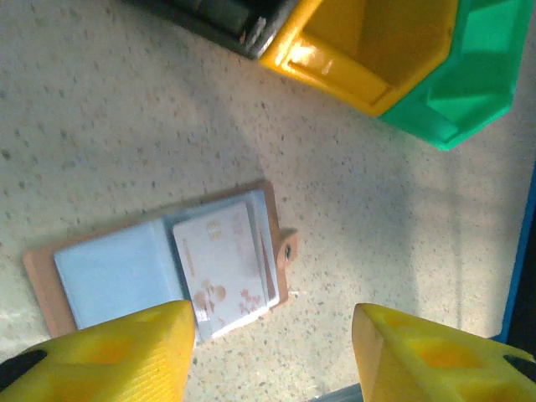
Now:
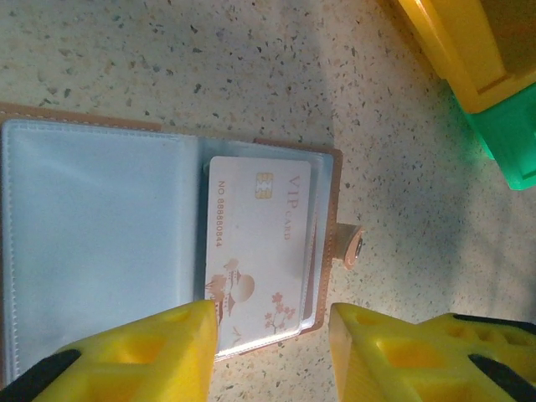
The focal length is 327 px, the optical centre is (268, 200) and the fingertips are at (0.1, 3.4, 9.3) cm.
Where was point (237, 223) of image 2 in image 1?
[202, 259]
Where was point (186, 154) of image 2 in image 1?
[156, 231]
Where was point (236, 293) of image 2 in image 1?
[214, 298]
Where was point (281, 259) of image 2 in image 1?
[240, 268]
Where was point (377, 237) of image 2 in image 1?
[321, 225]
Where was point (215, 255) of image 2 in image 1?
[193, 282]
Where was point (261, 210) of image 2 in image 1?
[216, 245]
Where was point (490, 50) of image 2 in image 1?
[365, 79]
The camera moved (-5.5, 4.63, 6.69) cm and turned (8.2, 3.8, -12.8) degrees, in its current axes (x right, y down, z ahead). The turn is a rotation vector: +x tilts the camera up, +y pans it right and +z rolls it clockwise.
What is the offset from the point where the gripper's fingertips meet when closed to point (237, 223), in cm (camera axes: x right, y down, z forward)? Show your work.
Match in image 1: (202, 259)
Lens distortion: small
Corrected for the turn = (202, 259) rotated by (-8.2, -3.8, 12.8) degrees = (159, 290)
Shift in x = 159 − 237 = -78 px
Pixels from centre = 159 − 268 = -109 px
Depth = (focal length × move right − pixels from centre × move ahead) ÷ shift = (327 × (-5.5) − (-109) × 6.69) ÷ (-78) = (-1798.5 − (-729.21)) ÷ (-78) = -1069.29 ÷ (-78) = 13.7 cm
Right of the camera = (x − centre x) × depth ÷ focal length = (237 − 268) × 13.7 ÷ 327 = -1.3 cm
Down from the camera = (y − centre y) × depth ÷ focal length = (223 − 200) × 13.7 ÷ 327 = 1.0 cm
From the fingertips = (right, down, depth) − fingertips = (-1.3, 1.0, 13.7) − (0.1, 3.4, 9.3) = (-1.4, -2.4, 4.4) cm
Is that point where the fingertips would close? no
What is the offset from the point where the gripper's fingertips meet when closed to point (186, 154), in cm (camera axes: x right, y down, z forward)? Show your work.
Match in image 1: (156, 231)
Lens distortion: small
Corrected for the turn = (156, 231) rotated by (-8.2, -3.8, 12.8) degrees = (119, 251)
Shift in y = 251 − 154 = 97 px
Pixels from centre = 251 − 200 = 51 px
Depth = (focal length × move down − pixels from centre × move ahead) ÷ shift = (327 × 4.63 − 51 × 6.69) ÷ 97 = (1514.01 − 341.19) ÷ 97 = 1172.82 ÷ 97 = 12.1 cm
Right of the camera = (x − centre x) × depth ÷ focal length = (186 − 268) × 12.1 ÷ 327 = -3.0 cm
Down from the camera = (y − centre y) × depth ÷ focal length = (154 − 200) × 12.1 ÷ 327 = -1.7 cm
From the fingertips = (right, down, depth) − fingertips = (-3.0, -1.7, 12.1) − (0.1, 3.4, 9.3) = (-3.1, -5.1, 2.8) cm
Is that point where the fingertips would close? no
